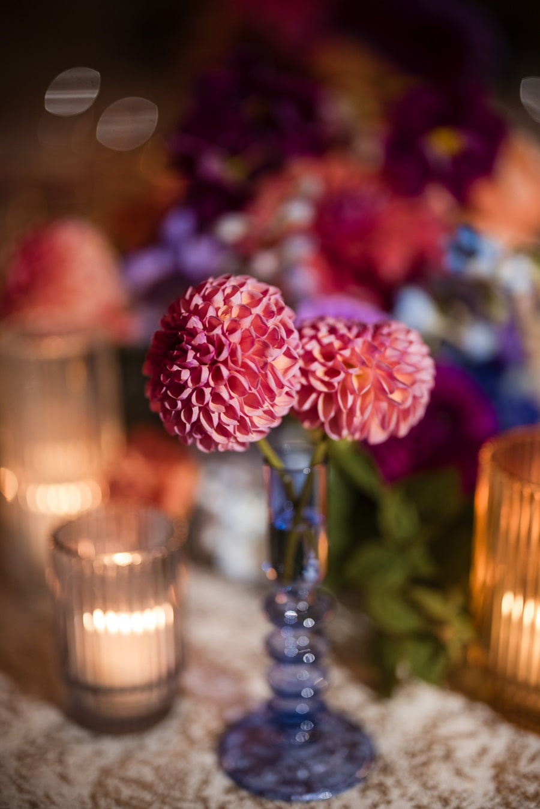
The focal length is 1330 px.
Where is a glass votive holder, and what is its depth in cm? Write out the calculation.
Position in the image: (119, 614)
Opposite edges: (117, 503), (119, 731)
Size in the image = sqrt((119 - 117)^2 + (731 - 503)^2) = 228 px
True size ≈ 8.7 cm
Distance = focal length * true size / size in the image = 1330 * 8.7 / 228 = 50.7 cm
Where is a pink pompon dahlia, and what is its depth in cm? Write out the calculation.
Position in the image: (224, 364)
Opposite edges: (199, 448), (249, 277)
Size in the image = sqrt((249 - 199)^2 + (448 - 277)^2) = 178 px
True size ≈ 5.8 cm
Distance = focal length * true size / size in the image = 1330 * 5.8 / 178 = 43.3 cm
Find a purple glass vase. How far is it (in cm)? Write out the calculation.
Position in the image: (297, 655)
Opposite edges: (297, 447), (297, 799)
Size in the image = 799 - 447 = 352 px
True size ≈ 13.1 cm
Distance = focal length * true size / size in the image = 1330 * 13.1 / 352 = 49.5 cm
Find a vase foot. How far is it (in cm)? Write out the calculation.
Position in the image: (296, 755)
Opposite edges: (219, 753), (373, 758)
Size in the image = sqrt((373 - 219)^2 + (758 - 753)^2) = 154 px
True size ≈ 5.7 cm
Distance = focal length * true size / size in the image = 1330 * 5.7 / 154 = 49.2 cm
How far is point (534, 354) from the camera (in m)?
0.64
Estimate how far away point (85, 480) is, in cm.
63.4
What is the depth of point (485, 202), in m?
0.64
